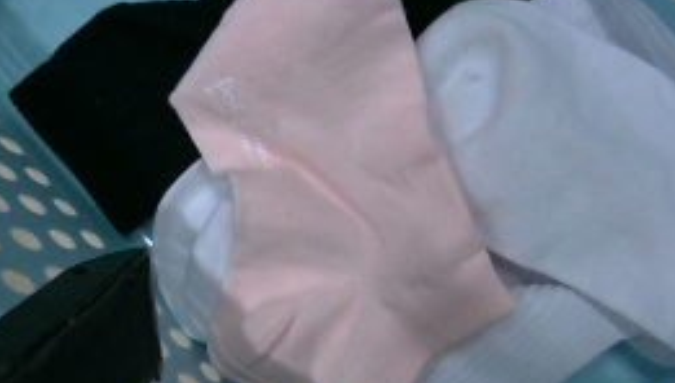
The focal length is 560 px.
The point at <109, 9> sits 8 in from the camera.
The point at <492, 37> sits 7 in from the camera.
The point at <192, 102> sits 7 in from the camera.
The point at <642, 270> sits 6 in from the camera.
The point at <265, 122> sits 7 in from the camera.
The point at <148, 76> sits 8 in from the camera.
